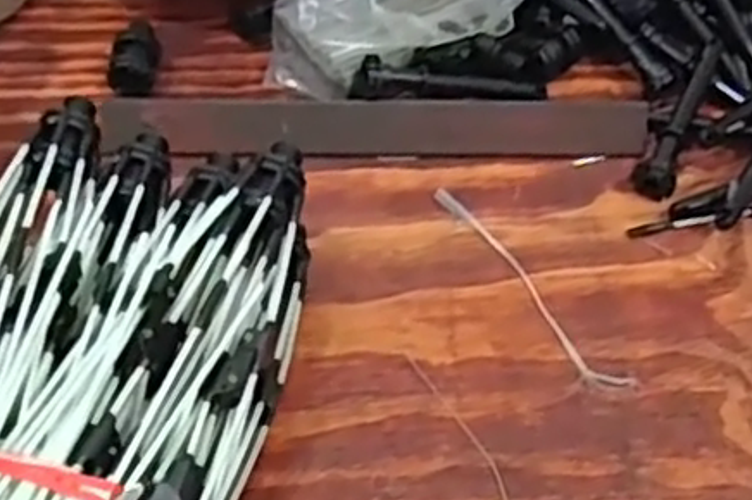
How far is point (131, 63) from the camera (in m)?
0.54
